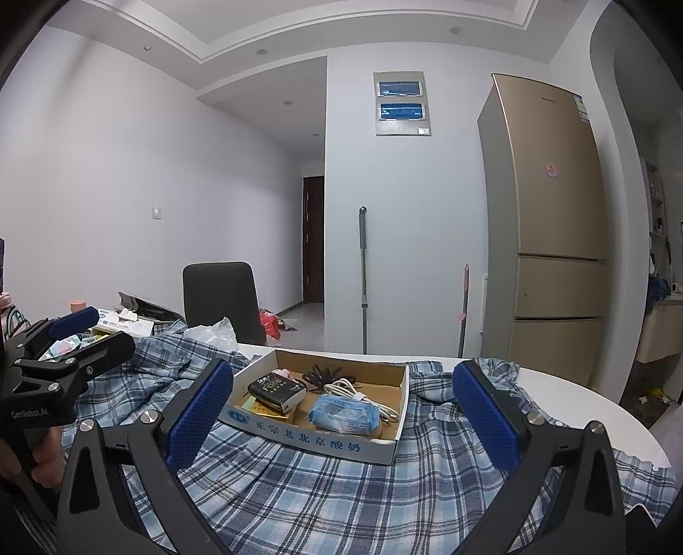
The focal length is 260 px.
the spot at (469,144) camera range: 123.4 cm
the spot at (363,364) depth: 41.6 cm
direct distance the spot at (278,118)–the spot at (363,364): 301.8 cm
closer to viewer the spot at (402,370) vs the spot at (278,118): the spot at (402,370)
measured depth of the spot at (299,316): 371.1 cm
